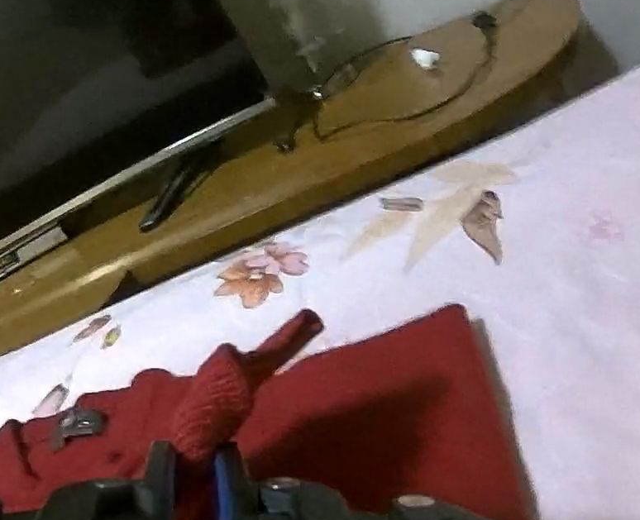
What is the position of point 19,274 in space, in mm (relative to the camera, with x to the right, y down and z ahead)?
(-494, 20, 938)

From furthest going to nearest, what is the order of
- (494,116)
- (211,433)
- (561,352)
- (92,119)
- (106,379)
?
(92,119)
(494,116)
(106,379)
(561,352)
(211,433)

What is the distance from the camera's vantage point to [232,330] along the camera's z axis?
37.7 cm

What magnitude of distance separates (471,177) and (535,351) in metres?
0.172

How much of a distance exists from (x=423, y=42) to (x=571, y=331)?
31.96 inches

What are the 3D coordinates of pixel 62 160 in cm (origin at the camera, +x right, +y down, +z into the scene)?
(-38.1, -15.5, 86.6)

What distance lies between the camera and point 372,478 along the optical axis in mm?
234

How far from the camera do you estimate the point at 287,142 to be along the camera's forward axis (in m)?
0.857

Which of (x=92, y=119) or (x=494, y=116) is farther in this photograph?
(x=92, y=119)

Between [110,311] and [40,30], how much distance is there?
0.509 m

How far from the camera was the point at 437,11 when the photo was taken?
1050mm

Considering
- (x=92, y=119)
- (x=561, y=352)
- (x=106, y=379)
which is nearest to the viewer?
(x=561, y=352)

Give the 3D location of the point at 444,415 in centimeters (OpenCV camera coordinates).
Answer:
(5.3, 6.3, 24.8)

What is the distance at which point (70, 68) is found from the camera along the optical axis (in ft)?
2.603

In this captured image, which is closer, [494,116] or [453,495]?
[453,495]

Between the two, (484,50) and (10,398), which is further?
(484,50)

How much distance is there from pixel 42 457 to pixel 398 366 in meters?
0.226

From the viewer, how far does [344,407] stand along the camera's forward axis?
273mm

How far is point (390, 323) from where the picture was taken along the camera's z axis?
319mm

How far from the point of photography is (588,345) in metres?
0.252

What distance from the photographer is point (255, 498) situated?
10.5cm

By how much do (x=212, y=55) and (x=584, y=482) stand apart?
0.748 m

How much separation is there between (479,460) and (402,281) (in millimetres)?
139
